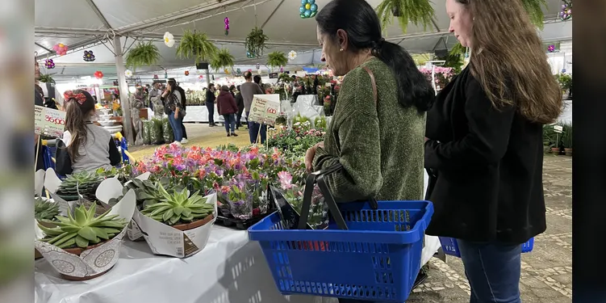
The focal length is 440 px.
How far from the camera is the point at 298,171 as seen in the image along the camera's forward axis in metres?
1.81

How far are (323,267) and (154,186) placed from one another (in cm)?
68

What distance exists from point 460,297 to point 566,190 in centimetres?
264

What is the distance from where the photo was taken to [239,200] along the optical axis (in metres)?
1.53

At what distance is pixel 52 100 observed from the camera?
13.3ft

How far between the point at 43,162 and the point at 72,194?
2.68 metres

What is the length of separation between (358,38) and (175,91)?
27.5 feet

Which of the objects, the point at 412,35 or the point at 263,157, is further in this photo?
the point at 412,35

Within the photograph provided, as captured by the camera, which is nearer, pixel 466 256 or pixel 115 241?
pixel 115 241

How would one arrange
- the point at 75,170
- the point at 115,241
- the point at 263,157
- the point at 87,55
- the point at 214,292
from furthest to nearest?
the point at 87,55 → the point at 75,170 → the point at 263,157 → the point at 214,292 → the point at 115,241

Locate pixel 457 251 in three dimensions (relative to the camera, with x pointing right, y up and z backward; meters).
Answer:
(0.73, -0.47, -2.08)

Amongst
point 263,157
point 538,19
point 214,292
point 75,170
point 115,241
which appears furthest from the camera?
point 538,19

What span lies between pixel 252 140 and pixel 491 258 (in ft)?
19.0

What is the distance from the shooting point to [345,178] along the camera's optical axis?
1.31 meters

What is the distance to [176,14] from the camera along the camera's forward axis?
8.96m

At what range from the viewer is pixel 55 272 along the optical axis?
1.21 m

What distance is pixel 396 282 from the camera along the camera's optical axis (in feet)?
3.87

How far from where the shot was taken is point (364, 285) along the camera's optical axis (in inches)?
48.1

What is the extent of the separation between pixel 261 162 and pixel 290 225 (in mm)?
673

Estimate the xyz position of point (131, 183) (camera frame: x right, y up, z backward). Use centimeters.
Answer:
(-58, -11, -150)

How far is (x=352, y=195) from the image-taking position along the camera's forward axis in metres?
1.34

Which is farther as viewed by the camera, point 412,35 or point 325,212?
point 412,35

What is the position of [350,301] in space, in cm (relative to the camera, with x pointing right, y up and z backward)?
(16, -50, -146)
